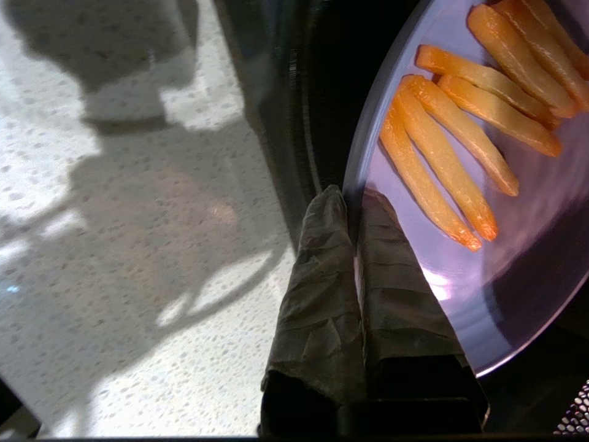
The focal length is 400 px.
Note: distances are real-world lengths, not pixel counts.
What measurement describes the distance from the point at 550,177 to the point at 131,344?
0.824 feet

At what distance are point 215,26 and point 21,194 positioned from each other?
11.8cm

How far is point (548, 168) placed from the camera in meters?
0.208

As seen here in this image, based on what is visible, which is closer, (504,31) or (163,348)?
(504,31)

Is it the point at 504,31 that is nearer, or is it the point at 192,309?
the point at 504,31

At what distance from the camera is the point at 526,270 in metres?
0.220

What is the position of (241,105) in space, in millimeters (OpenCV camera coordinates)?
(-29, -64, 222)

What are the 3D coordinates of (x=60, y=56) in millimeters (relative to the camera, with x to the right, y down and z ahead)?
(-96, -68, 168)

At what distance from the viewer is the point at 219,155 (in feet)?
0.739

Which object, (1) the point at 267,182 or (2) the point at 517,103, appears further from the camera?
(1) the point at 267,182

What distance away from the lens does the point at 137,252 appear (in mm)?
215

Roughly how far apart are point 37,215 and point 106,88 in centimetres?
6.4

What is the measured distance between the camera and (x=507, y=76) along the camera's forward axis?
18.0 cm

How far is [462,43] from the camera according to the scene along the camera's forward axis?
16.8 cm

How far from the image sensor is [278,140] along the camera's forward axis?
0.793 ft

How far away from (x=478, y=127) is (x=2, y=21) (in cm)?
19.8

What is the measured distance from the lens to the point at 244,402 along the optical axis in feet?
0.994

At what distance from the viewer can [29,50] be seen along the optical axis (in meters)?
0.162

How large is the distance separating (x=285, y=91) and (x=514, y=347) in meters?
0.190

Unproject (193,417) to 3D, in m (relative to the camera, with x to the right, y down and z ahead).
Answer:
(-0.070, 0.136, 0.277)

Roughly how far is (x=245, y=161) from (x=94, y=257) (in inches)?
3.73
